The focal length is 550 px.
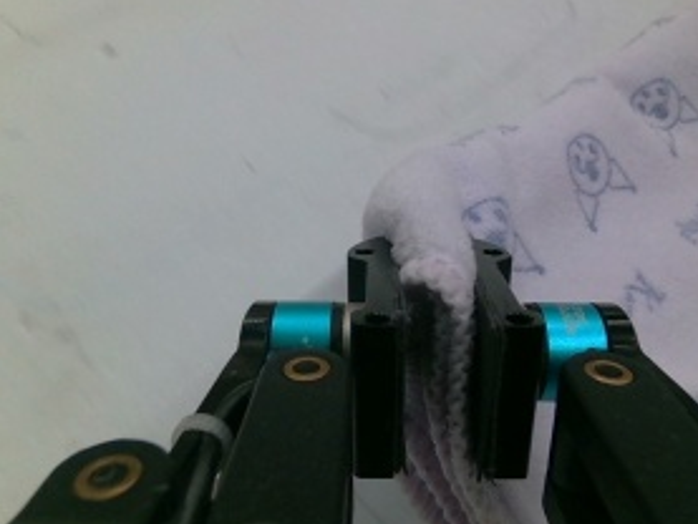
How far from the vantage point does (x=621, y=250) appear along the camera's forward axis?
0.17 m

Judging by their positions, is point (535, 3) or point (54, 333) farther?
point (535, 3)

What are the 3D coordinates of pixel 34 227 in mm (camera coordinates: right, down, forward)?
(-108, -12, 189)

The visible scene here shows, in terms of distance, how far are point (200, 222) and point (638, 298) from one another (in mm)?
144

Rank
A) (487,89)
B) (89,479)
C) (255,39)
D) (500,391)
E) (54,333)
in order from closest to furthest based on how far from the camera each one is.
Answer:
(89,479)
(500,391)
(54,333)
(487,89)
(255,39)

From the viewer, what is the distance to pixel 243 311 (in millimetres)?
169

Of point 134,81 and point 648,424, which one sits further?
point 134,81

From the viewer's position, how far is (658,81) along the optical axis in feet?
0.62

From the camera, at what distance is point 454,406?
9.1cm

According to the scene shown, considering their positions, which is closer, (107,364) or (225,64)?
(107,364)

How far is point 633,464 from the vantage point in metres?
0.05

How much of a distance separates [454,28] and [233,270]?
0.16 meters

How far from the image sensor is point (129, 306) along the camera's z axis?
171 millimetres

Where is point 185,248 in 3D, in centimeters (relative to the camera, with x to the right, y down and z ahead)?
(-5.4, -0.5, 18.3)

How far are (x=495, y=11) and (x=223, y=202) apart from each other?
16.7 centimetres

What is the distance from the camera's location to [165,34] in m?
0.25

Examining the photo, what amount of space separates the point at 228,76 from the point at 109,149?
0.193ft

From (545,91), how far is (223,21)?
0.15 m

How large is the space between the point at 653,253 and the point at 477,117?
0.09 metres

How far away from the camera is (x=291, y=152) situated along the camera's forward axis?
0.21m

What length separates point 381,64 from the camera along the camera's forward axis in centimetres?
23.7

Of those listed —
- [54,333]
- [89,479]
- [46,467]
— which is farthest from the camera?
[54,333]

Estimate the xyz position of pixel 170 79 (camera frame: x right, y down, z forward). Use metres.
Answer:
(-0.076, -0.078, 0.233)
